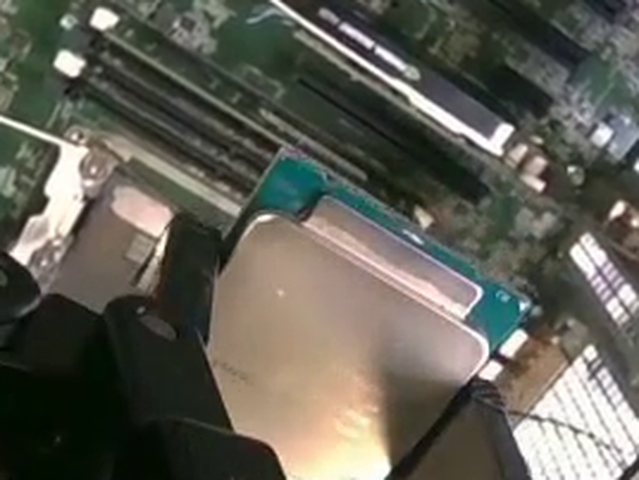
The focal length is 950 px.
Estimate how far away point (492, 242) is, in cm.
39.4
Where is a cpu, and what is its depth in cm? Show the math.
Position in the image: (346, 368)
Edges: (227, 249), (433, 423)
Apparent size = sqrt((433 - 227)**2 + (423 - 249)**2) = 270 px
True size ~ 4.3 cm
Depth = focal length * true size / apparent size = 950 * 4.3 / 270 = 15.1 cm
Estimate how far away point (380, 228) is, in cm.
13.8
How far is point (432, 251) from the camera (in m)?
0.139
